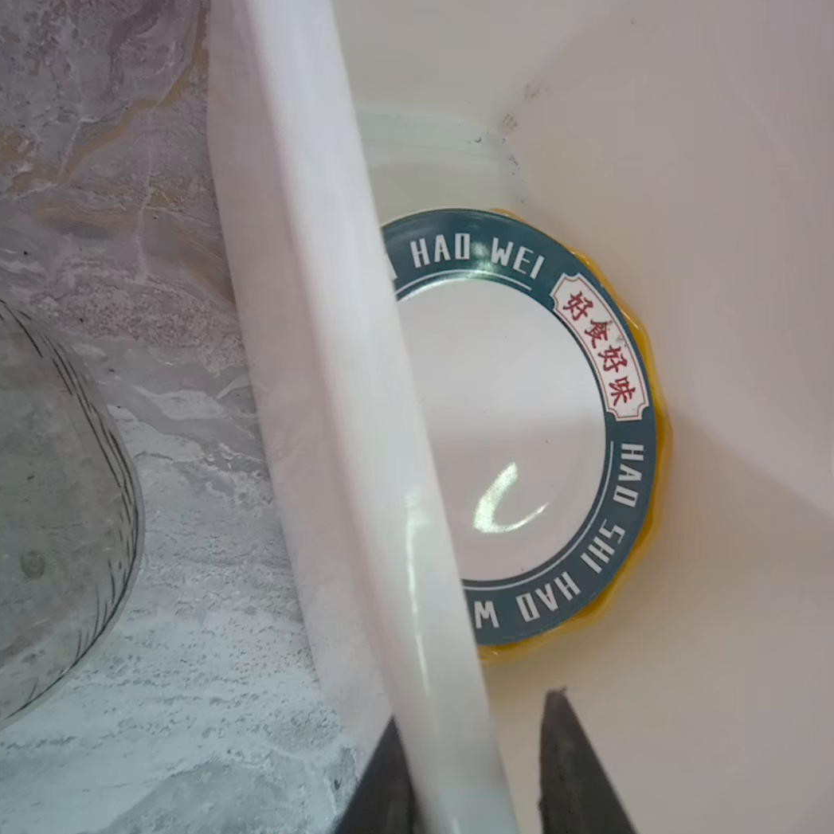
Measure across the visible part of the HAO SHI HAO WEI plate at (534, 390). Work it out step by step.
True size ≈ 17.8 cm
Edge pixels: (493, 213), (586, 607)
Size in the image = sqrt((586 - 493)^2 + (607 - 213)^2) = 405 px
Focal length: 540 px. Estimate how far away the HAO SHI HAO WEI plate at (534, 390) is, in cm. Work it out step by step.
Depth = focal length * true size / size in the image = 540 * 17.8 / 405 = 23.7 cm
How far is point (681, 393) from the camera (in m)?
0.272
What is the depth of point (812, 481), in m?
0.229
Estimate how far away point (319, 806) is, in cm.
22.4
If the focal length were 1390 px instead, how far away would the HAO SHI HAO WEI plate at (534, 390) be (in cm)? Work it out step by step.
Depth = focal length * true size / size in the image = 1390 * 17.8 / 405 = 61.1 cm
